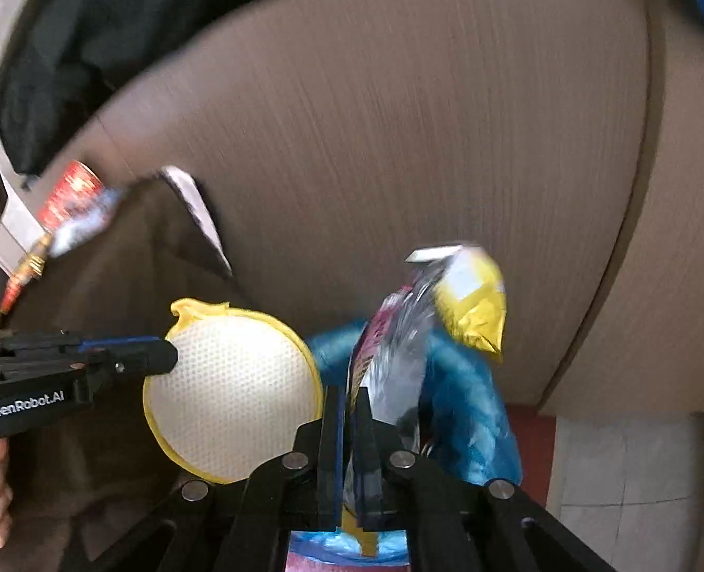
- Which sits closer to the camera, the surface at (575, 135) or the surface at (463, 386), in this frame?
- The surface at (575, 135) sits closer.
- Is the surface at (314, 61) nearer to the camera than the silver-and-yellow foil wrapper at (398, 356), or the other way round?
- The silver-and-yellow foil wrapper at (398, 356) is closer.
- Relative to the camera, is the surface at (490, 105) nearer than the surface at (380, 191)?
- Yes.
